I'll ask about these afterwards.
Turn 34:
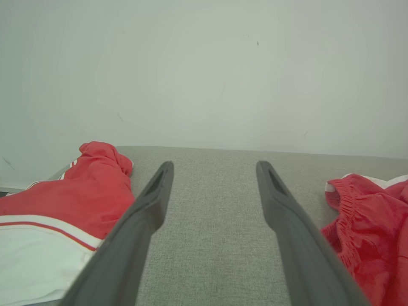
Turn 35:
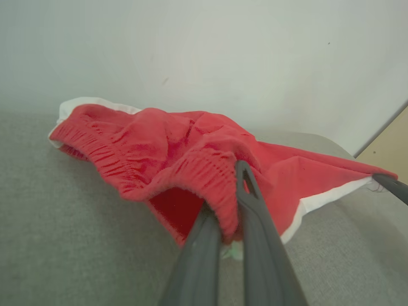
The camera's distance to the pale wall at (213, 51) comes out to 16 inches.
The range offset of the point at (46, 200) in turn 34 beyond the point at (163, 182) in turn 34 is 7 inches.
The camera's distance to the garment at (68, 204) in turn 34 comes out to 10 inches.
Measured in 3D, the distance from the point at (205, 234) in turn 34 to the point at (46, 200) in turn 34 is 8 inches.
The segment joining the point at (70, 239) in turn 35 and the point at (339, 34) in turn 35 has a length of 25 inches.
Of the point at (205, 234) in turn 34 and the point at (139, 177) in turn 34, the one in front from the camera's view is the point at (205, 234) in turn 34.
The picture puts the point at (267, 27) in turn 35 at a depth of 16 inches.
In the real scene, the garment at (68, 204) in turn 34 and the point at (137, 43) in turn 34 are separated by 19 inches, point to point.
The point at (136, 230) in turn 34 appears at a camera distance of 3 inches.
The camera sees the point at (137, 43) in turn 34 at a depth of 22 inches.
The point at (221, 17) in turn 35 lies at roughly 14 inches from the camera.
